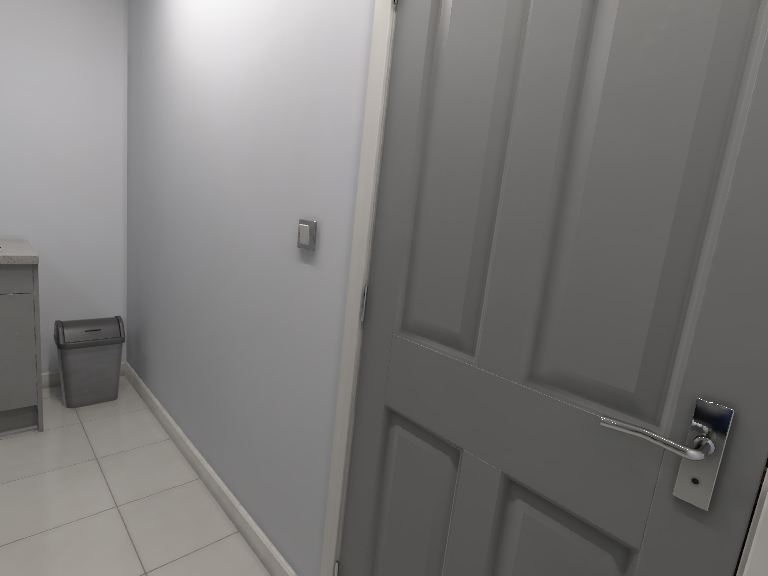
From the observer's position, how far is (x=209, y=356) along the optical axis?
184.2 cm

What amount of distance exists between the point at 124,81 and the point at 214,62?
1.337 metres

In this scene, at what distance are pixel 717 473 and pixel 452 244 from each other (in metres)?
0.553

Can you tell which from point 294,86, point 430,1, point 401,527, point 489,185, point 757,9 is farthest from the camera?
point 294,86

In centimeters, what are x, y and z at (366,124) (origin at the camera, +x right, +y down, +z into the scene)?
(-4.2, -39.5, 103.2)

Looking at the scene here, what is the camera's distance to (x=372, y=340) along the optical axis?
1073mm

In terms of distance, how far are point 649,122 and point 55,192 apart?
296.0 centimetres

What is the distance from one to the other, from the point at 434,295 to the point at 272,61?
97.6 cm

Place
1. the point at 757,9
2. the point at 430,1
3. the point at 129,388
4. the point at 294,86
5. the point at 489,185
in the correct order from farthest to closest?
1. the point at 129,388
2. the point at 294,86
3. the point at 430,1
4. the point at 489,185
5. the point at 757,9

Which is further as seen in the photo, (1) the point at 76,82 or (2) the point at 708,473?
(1) the point at 76,82

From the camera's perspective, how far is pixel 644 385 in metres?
0.641

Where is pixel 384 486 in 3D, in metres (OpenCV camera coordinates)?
(0.001, 0.502, 1.080)

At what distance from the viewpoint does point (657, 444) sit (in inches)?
22.45

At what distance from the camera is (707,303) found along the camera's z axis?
0.576 metres

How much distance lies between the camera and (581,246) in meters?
0.697

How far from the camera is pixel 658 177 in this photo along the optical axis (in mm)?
615

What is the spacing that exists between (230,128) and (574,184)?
1.333 m

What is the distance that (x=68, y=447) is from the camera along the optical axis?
207.0 centimetres

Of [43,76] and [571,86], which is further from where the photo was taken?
[43,76]

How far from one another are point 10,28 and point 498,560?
3.179 m

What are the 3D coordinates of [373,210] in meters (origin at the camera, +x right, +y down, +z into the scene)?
(-0.026, -0.190, 1.047)

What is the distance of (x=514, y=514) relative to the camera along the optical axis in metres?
0.812
